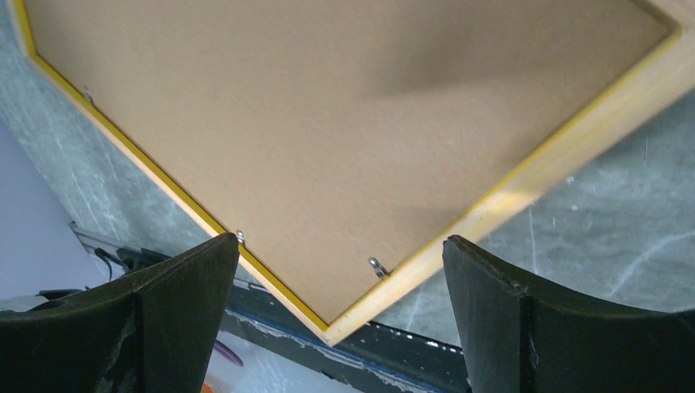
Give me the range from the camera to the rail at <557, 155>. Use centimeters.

15.6 cm

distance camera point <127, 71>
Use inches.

11.8 in

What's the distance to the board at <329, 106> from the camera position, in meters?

0.210 m

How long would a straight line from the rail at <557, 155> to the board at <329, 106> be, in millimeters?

123 mm

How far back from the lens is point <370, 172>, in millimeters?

217 mm

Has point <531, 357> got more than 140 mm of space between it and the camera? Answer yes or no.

No

